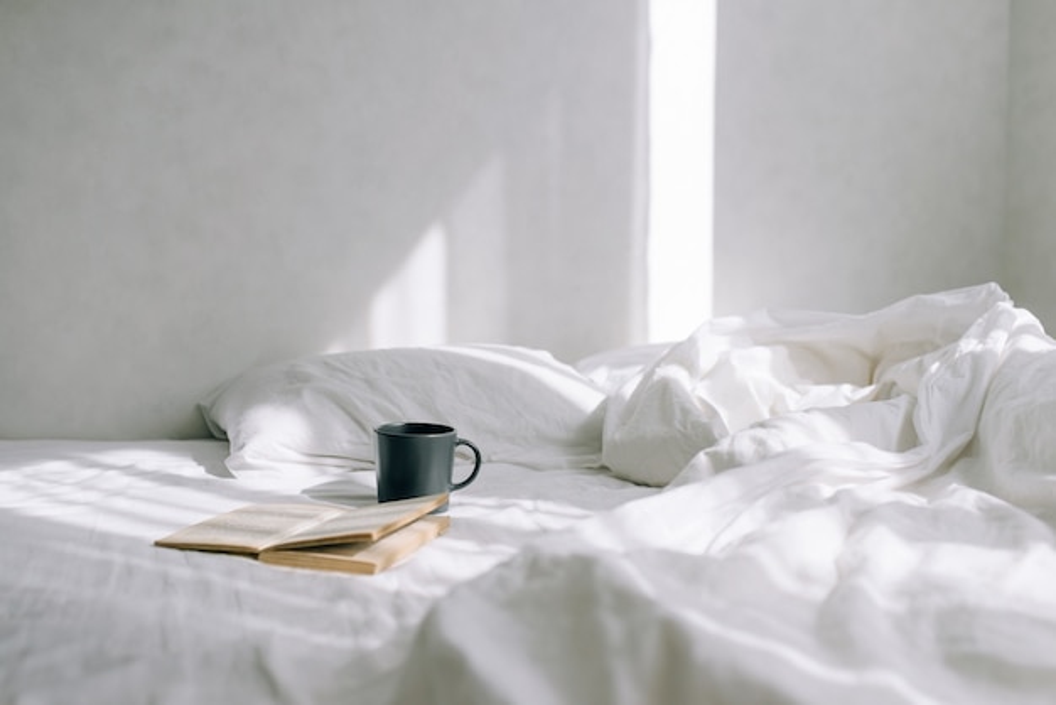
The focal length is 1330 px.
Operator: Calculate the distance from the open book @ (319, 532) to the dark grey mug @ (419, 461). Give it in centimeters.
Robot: 19.3 cm
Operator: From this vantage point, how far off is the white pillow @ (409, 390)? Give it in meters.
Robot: 1.917 m
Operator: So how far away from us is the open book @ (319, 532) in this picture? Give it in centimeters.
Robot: 128.2 cm
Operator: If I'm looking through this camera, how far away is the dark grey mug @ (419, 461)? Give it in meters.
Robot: 1.448 m
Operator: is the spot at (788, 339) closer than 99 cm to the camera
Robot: no
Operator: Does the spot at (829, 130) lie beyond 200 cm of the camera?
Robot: yes
